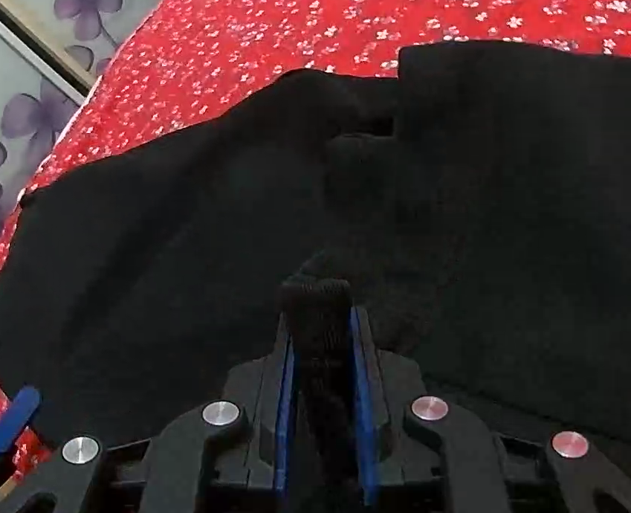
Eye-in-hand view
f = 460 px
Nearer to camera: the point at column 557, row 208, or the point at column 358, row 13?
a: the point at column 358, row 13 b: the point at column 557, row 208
b
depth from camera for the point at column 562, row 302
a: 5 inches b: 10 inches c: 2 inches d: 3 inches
a
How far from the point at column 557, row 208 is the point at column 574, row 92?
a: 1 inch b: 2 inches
b
